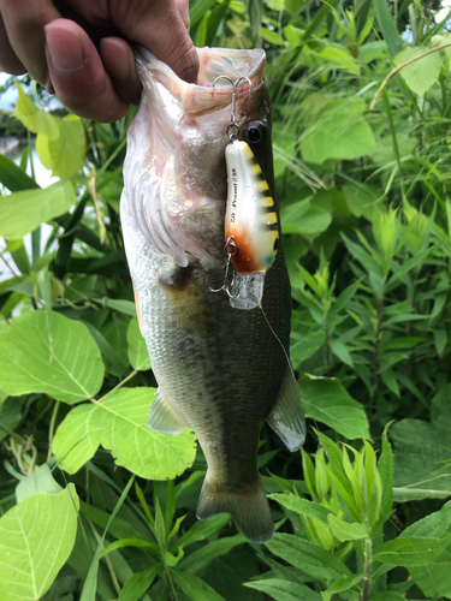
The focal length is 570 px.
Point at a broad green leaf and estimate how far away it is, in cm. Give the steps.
Pixel: (123, 436)
Endpoints: (59, 426), (195, 450)
Size in the image = √((195 − 59)² + (450 − 426)²) = 138 px
Actual size ≈ 8.8 cm
Distance = focal length × actual size ÷ size in the image = 570 × 8.8 ÷ 138 = 36.3 cm
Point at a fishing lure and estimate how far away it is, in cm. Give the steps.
Pixel: (248, 218)
Endpoints: (238, 81), (253, 307)
Size in the image = √((253 − 238)² + (307 − 81)²) = 226 px
Actual size ≈ 9.5 cm
Distance = focal length × actual size ÷ size in the image = 570 × 9.5 ÷ 226 = 24.0 cm
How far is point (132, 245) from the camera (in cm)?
28.7
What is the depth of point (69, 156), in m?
0.496
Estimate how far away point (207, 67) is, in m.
0.284
